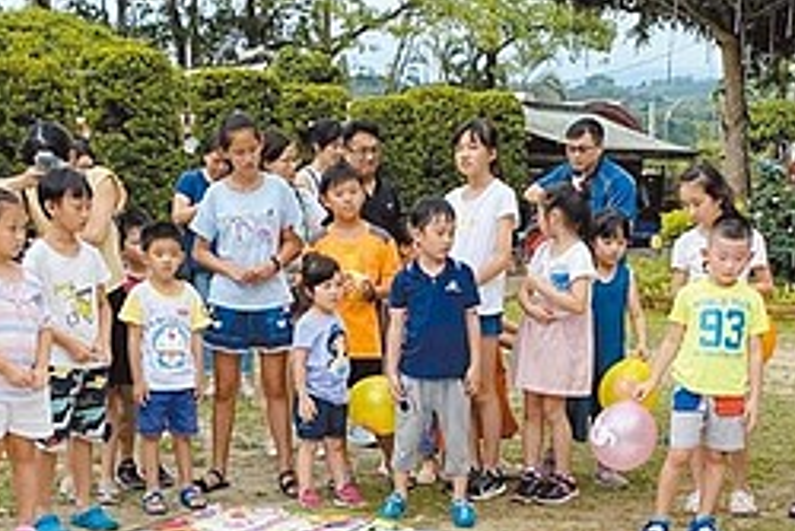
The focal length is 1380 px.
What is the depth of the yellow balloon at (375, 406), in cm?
629.7
